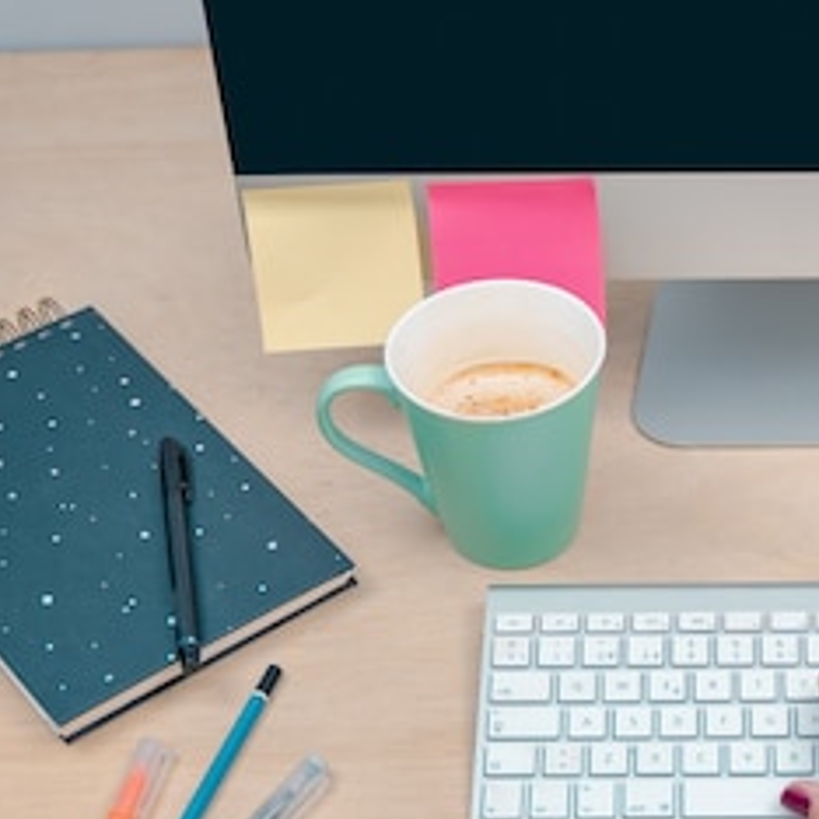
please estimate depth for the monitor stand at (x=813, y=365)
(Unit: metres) 1.250 m
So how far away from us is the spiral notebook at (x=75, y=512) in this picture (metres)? 1.159 m
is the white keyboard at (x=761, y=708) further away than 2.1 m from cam no
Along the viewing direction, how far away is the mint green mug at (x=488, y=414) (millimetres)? 1129 mm
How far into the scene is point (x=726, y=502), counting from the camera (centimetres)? 118.9 cm
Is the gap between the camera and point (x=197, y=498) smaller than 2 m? yes
